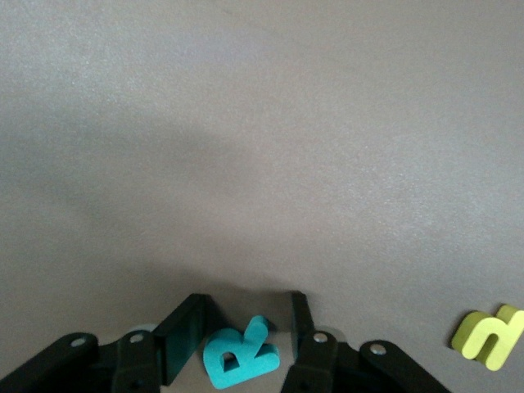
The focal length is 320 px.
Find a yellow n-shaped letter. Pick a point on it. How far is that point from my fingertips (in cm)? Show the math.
Where the fingertips would meet: at (244, 320), depth: about 16.4 cm
Yellow n-shaped letter: at (489, 333), depth: about 15.4 cm
Forward = object depth - fingertip depth = 15.4 - 16.4 = -1.0 cm
Right of the fingertips: about 12.0 cm
Down from the fingertips: about 0.3 cm
Total distance = sqrt(forward^2 + right^2 + down^2) = sqrt((-1.0)^2 + 12.0^2 + 0.3^2) = 12.0 cm
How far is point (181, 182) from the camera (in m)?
0.146
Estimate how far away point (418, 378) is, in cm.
9.3
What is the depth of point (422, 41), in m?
0.146
